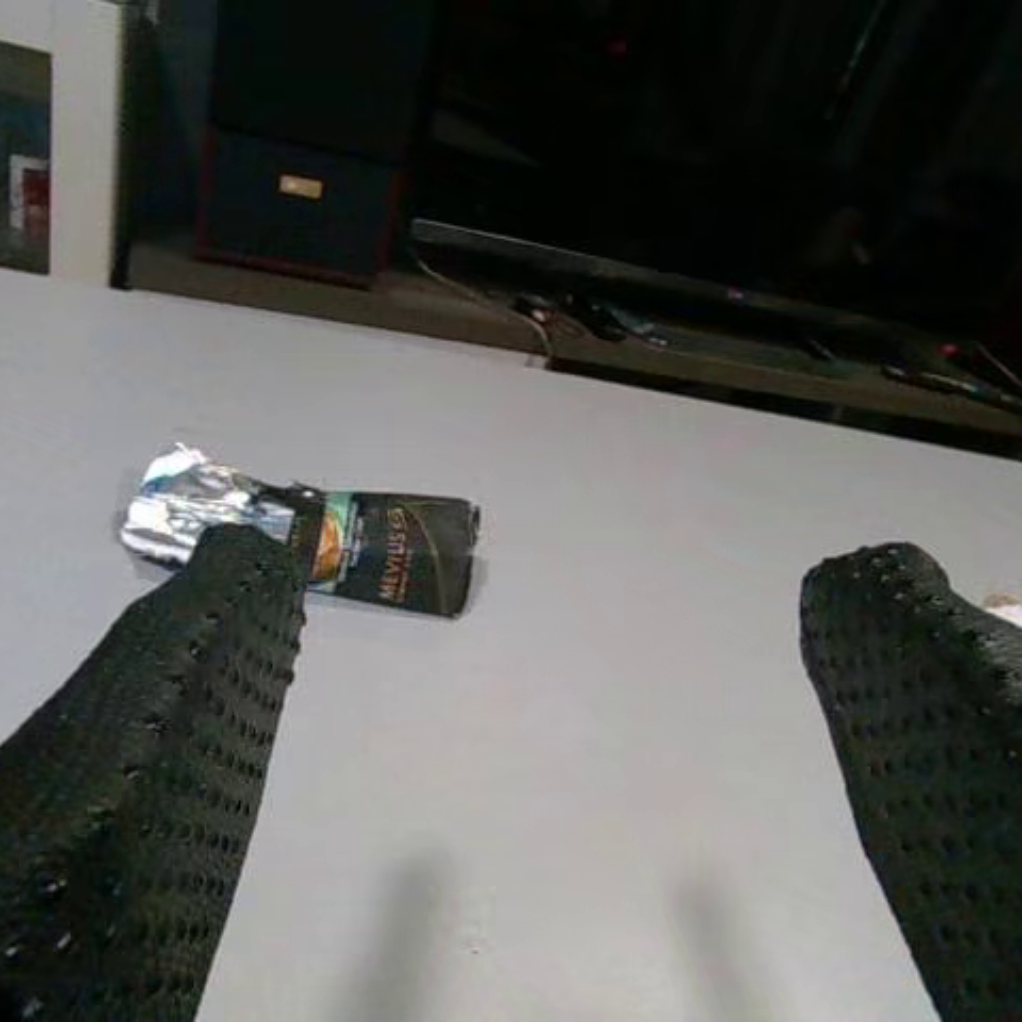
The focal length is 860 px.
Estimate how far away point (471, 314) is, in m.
1.09
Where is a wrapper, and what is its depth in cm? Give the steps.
Location: (375, 548)
Endpoints: (136, 497), (472, 562)
Span in the image = √((472 - 136)² + (562 - 497)²) = 342 px
Physical span ≈ 12.7 cm
Depth = focal length × physical span / span in the image = 860 × 12.7 / 342 = 31.9 cm
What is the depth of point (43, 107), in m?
0.93
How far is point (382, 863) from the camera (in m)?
0.22
